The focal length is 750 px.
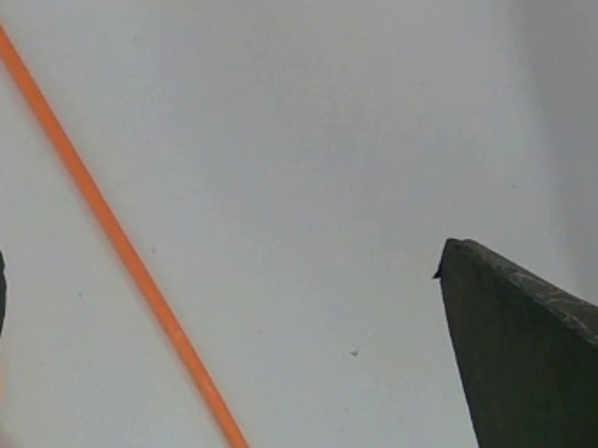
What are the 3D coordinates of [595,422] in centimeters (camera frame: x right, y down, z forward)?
(3.5, 2.3, 9.4)

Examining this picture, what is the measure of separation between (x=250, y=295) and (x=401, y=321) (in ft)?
0.306

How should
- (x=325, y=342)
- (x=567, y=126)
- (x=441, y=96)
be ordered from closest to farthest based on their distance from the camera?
1. (x=325, y=342)
2. (x=441, y=96)
3. (x=567, y=126)

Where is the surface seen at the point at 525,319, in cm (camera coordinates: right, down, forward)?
(3.3, 1.4, 11.3)

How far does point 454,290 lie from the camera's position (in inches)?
5.81

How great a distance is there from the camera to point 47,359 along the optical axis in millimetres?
298

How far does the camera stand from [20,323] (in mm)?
293

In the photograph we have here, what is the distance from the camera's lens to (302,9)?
386 millimetres

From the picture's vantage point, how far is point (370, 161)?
0.402m

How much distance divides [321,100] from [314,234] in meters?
0.070

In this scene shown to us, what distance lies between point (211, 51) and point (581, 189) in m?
0.272

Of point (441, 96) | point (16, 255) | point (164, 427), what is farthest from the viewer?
point (441, 96)

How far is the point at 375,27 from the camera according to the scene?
41.4 centimetres

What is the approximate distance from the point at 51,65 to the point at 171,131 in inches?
2.42

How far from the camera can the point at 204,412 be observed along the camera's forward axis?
0.336 metres

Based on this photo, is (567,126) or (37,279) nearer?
(37,279)

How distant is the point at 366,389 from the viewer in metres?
0.388

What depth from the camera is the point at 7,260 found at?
29.1cm

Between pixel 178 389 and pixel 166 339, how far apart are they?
23 mm

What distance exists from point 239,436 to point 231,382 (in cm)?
2.4

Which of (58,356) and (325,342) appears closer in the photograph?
(58,356)

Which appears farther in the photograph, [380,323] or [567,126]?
[567,126]

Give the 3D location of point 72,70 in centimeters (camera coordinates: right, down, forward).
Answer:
(-9.8, -6.6, 31.3)
